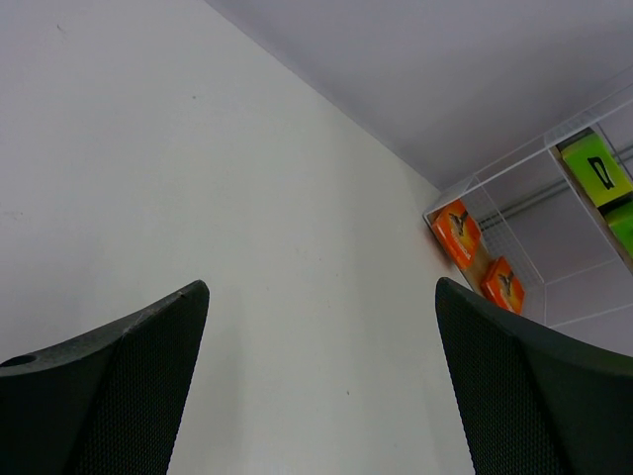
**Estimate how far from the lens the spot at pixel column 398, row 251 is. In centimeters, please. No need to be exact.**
About 61 cm.

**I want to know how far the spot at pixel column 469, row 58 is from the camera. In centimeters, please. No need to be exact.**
About 66 cm.

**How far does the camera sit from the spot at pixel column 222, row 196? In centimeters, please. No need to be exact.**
About 39 cm.

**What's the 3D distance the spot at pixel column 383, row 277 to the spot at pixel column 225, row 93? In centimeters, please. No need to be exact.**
About 32 cm.

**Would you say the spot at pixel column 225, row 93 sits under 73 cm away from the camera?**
Yes.

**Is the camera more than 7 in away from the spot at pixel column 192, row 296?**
No.

